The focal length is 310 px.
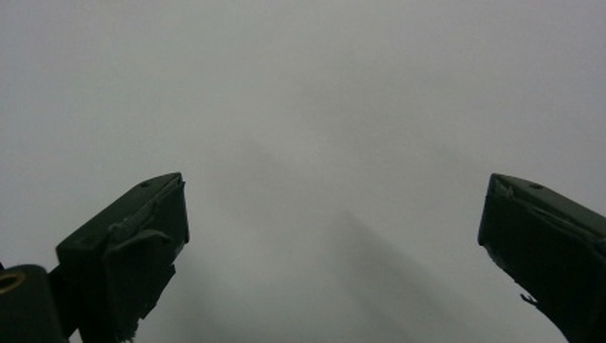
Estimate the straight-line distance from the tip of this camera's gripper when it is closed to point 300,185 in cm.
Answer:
5.1

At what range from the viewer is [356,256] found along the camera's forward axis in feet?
0.483

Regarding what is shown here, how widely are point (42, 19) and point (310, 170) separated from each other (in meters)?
0.236

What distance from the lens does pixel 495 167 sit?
158 millimetres

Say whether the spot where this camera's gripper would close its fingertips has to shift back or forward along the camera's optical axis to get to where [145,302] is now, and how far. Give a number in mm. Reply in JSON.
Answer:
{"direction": "back", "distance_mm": 43}

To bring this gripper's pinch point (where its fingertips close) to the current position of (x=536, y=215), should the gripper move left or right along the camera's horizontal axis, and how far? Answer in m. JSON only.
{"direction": "right", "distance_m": 0.045}

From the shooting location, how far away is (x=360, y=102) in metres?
0.179

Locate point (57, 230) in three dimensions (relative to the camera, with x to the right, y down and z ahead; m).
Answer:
(-0.130, 0.032, 0.164)

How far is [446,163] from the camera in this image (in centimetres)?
16.1

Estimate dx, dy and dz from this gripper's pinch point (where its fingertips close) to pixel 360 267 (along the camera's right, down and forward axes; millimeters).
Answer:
(18, 39, 33)

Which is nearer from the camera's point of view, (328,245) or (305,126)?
(328,245)

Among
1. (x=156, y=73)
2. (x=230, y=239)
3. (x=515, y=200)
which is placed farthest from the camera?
(x=156, y=73)

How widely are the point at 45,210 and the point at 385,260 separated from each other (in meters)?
0.183

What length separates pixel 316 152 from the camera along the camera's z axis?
0.555 ft

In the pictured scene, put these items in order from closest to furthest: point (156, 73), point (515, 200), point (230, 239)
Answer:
point (515, 200)
point (230, 239)
point (156, 73)

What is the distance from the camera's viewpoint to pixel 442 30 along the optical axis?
0.195 m

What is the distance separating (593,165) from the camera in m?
0.154

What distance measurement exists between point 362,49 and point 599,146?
13.6 cm

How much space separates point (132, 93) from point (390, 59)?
16.3 centimetres

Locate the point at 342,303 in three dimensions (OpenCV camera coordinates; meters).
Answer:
(0.018, 0.060, 0.140)

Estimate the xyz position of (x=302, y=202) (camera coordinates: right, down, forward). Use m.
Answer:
(0.000, 0.016, 0.159)

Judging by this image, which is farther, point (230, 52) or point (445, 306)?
point (230, 52)

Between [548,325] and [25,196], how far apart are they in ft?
0.882

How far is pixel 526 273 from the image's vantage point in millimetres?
75

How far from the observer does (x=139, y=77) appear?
7.86 inches

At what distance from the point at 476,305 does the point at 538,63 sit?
0.469 feet

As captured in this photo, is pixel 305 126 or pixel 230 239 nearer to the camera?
pixel 230 239
